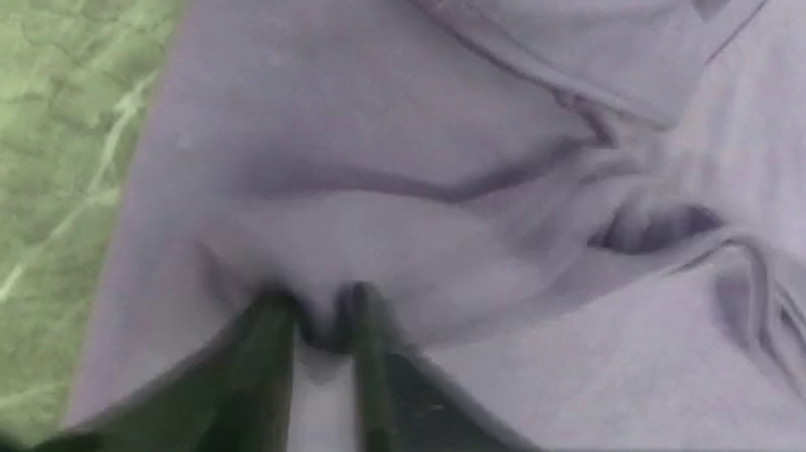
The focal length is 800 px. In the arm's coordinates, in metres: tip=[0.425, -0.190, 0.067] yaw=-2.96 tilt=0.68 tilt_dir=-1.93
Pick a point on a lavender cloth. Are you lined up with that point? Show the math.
Lavender cloth: pixel (577, 3)
Where the gripper would land, going straight down: (259, 224)
Gap right in the picture ≈ 0.068 m
Gap up in the picture ≈ 0.051 m
Picture right, in the arm's axes = (cos(yaw), sin(yaw)) = (cos(-2.96), sin(-2.96)) = (-0.984, -0.181)
Picture up, in the arm's axes = (-sin(yaw), cos(yaw)) = (0.181, -0.984)
Move = gap right × picture right + gap up × picture up = 0.068 × (-0.984, -0.181) + 0.051 × (0.181, -0.984) = (-0.058, -0.062) m
Goal = tip + move = (0.425, -0.190) + (-0.058, -0.062) = (0.367, -0.252) m
Distance to move = √((-0.058)² + (-0.062)²) = 0.085 m
Lined up (within 0.02 m)? 0.085 ≥ 0.02, so no
